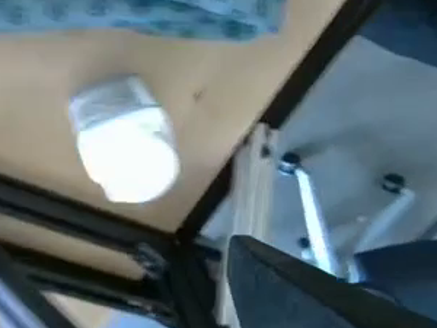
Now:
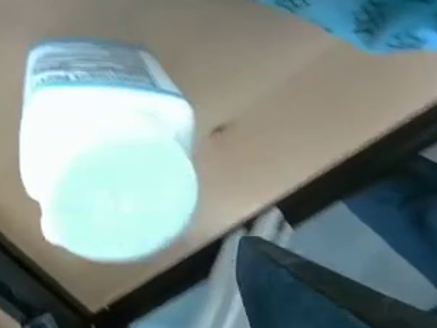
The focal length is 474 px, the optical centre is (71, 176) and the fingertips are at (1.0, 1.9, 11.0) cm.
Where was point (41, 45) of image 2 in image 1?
[75, 97]
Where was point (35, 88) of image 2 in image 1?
[81, 130]
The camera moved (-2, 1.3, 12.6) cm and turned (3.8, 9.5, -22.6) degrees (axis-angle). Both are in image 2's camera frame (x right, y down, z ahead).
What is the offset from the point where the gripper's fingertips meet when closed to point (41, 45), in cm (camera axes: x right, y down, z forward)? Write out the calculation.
Match in image 1: (75, 97)
Lens distortion: small
Corrected for the turn = (75, 97) rotated by (-3.8, -9.5, 22.6) degrees = (22, 120)
Parallax in y = 120 - 45 = 75 px
Pixels from centre = 120 - 176 = -56 px
Depth = (focal length * move down - pixels from centre * move ahead) / parallax = (474 * 1.3 - (-56) * 12.6) / 75 = (616.2 - (-705.6)) / 75 = 1321.8 / 75 = 17.6 cm
Right of the camera = (x - centre x) * depth / focal length = (41 - 71) * 17.6 / 474 = -1.1 cm
Down from the camera = (y - centre y) * depth / focal length = (45 - 176) * 17.6 / 474 = -4.9 cm
Offset = (right, down, depth) - fingertips = (-1.1, -4.9, 17.6) - (1.0, 1.9, 11.0) = (-2.1, -6.8, 6.6) cm
Between the fingers? no
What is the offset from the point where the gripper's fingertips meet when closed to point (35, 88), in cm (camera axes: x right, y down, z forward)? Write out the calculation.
Match in image 1: (81, 130)
Lens distortion: small
Corrected for the turn = (81, 130) rotated by (-3.8, -9.5, 22.6) degrees = (15, 153)
Parallax in y = 153 - 88 = 65 px
Pixels from centre = 153 - 176 = -23 px
Depth = (focal length * move down - pixels from centre * move ahead) / parallax = (474 * 1.3 - (-23) * 12.6) / 65 = (616.2 - (-289.8)) / 65 = 906 / 65 = 13.9 cm
Right of the camera = (x - centre x) * depth / focal length = (35 - 71) * 13.9 / 474 = -1.1 cm
Down from the camera = (y - centre y) * depth / focal length = (88 - 176) * 13.9 / 474 = -2.6 cm
Offset = (right, down, depth) - fingertips = (-1.1, -2.6, 13.9) - (1.0, 1.9, 11.0) = (-2.1, -4.5, 2.9) cm
Between the fingers? no
